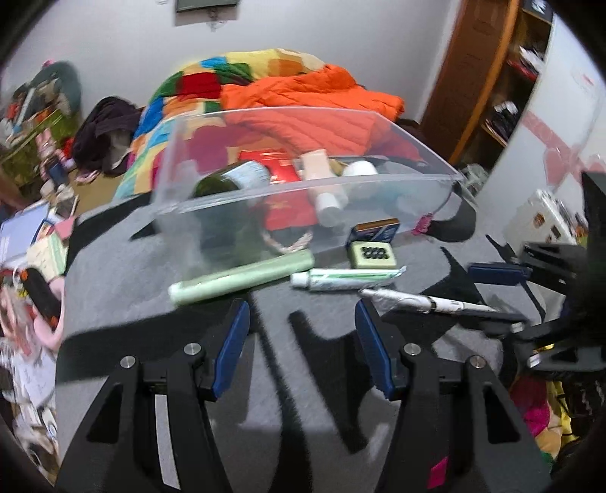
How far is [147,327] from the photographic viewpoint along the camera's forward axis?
0.128 m

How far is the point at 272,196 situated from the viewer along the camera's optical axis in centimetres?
12.7

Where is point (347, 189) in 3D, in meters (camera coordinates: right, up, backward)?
(0.028, 0.035, -0.146)

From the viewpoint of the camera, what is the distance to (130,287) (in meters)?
0.142

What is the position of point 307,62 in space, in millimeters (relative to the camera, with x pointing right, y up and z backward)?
(15, 715, -708)

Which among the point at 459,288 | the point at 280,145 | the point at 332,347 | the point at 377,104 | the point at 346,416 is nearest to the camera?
the point at 346,416

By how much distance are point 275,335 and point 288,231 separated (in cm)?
7.0

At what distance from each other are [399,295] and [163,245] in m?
0.192

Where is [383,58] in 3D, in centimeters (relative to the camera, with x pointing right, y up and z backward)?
(68.3, 158.9, -142.7)

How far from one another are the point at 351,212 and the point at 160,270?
0.504 ft

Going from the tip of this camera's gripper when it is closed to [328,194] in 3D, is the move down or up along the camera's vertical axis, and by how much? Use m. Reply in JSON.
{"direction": "up", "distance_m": 0.066}

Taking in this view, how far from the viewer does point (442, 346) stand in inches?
5.68

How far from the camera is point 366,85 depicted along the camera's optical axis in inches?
64.27

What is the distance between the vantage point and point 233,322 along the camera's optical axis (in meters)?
0.095

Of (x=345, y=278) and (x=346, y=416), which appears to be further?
(x=345, y=278)

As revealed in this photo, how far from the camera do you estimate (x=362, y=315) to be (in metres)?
0.104

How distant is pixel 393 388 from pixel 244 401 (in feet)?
0.304

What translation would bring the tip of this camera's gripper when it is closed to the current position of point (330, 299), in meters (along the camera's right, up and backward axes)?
(0.020, -0.005, -0.036)

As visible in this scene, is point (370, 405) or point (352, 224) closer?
point (370, 405)

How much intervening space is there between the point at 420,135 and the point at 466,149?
1042 millimetres

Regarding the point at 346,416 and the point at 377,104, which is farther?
the point at 377,104

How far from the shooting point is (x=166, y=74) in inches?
41.05

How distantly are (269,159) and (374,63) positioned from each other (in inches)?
78.47

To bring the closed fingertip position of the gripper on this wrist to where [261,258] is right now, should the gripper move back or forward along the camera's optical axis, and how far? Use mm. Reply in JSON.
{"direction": "forward", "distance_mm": 40}

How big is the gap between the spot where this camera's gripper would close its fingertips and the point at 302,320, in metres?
0.028

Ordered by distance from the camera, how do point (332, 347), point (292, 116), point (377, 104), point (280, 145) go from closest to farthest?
point (332, 347) < point (292, 116) < point (280, 145) < point (377, 104)

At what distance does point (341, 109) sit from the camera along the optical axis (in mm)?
257
